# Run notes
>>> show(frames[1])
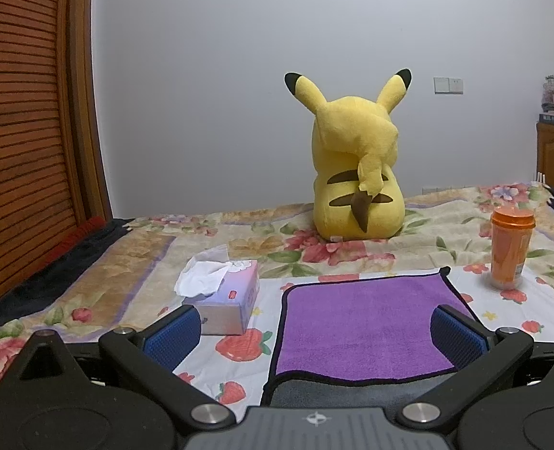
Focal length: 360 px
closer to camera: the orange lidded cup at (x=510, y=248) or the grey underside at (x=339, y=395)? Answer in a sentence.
Between the orange lidded cup at (x=510, y=248) and the grey underside at (x=339, y=395), the one closer to the camera is the grey underside.
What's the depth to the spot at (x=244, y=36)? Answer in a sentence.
From where the picture was taken, the spot at (x=244, y=36) is about 1.657 m away.
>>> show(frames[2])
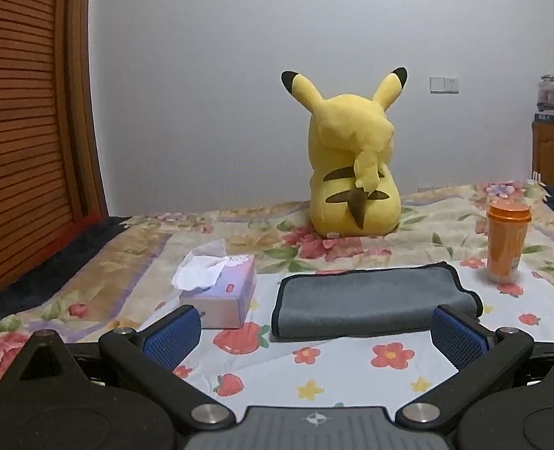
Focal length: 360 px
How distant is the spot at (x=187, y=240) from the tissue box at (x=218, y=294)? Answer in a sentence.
The real-world distance between the tissue box at (x=218, y=294) and the spot at (x=187, y=240) is approximately 0.461 m.
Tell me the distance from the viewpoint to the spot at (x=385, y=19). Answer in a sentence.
The spot at (x=385, y=19) appears at a camera distance of 1.579 m.
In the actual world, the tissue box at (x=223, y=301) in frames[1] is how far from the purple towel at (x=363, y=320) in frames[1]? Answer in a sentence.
The distance of the tissue box at (x=223, y=301) in frames[1] from the purple towel at (x=363, y=320) in frames[1] is about 0.203 m.
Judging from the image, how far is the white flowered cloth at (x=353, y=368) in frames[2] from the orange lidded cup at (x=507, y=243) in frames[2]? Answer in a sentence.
The estimated distance from the orange lidded cup at (x=507, y=243) in frames[2] to the white flowered cloth at (x=353, y=368) in frames[2] is 0.336 m.
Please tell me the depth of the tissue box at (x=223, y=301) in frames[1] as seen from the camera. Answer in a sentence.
Along the camera's viewing axis, the tissue box at (x=223, y=301) in frames[1] is 0.495 m out.
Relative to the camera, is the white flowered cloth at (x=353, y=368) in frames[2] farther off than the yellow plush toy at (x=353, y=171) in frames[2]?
No.
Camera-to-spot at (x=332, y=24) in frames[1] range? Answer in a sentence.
From the lens, the spot at (x=332, y=24) in frames[1] is about 1.606 m away.
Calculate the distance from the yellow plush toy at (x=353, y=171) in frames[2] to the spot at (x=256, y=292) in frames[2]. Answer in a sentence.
The yellow plush toy at (x=353, y=171) in frames[2] and the spot at (x=256, y=292) in frames[2] sit about 0.394 m from each other.
